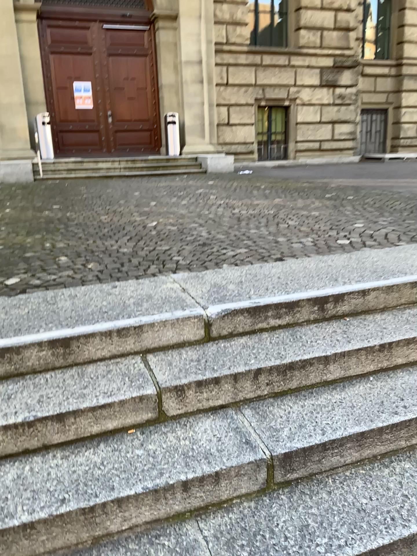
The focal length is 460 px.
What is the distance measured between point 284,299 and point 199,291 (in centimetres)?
46

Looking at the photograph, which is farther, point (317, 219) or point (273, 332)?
point (317, 219)

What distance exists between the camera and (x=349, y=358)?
2105 millimetres

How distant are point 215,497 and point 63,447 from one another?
1.92 ft

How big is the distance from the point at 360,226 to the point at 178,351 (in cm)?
258

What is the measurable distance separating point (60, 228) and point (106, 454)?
3.09 meters

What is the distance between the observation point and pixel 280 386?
1982 millimetres

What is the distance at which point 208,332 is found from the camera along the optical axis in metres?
2.21

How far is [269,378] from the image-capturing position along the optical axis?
6.45 ft

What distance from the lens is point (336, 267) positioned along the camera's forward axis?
288 cm

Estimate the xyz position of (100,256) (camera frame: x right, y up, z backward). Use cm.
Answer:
(-78, 11, -335)

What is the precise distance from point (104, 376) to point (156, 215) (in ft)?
10.3

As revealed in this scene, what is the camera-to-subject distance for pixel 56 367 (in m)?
1.96

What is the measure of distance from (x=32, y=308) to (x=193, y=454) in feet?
3.81

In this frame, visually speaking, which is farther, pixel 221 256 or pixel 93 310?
pixel 221 256

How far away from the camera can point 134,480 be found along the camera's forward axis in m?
1.53

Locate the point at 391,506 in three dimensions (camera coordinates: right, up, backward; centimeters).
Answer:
(63, -80, -158)

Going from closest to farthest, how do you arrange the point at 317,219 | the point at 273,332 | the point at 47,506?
the point at 47,506, the point at 273,332, the point at 317,219

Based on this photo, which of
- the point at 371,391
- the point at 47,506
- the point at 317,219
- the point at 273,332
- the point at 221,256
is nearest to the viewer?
the point at 47,506

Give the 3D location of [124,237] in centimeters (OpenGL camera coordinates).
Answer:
(-72, 30, -395)

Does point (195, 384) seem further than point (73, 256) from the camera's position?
No

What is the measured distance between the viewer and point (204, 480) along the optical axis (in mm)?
1562

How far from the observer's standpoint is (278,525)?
1.52 metres
